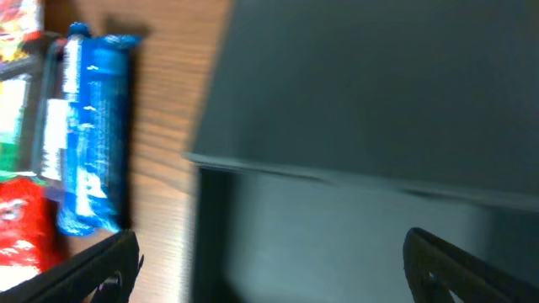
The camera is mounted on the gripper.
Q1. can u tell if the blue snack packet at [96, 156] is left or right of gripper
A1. left

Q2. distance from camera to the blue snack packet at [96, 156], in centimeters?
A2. 21.1

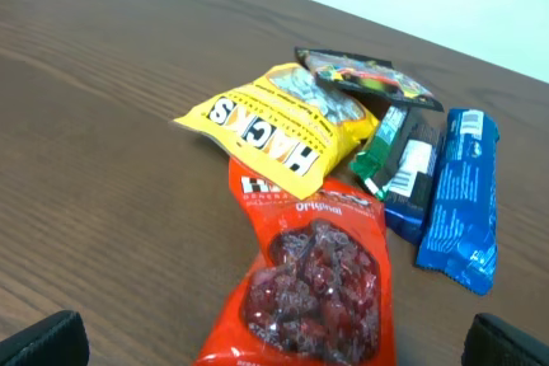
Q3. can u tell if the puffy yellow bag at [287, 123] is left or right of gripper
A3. right

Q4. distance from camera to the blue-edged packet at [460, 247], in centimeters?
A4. 27.4

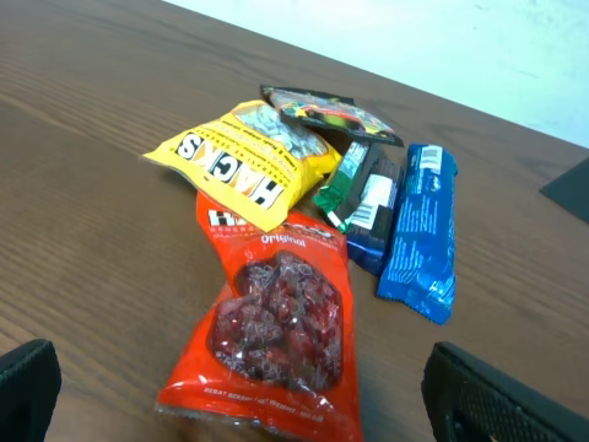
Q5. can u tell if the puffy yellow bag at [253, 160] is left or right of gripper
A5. right

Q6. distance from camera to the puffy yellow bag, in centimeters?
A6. 28.8

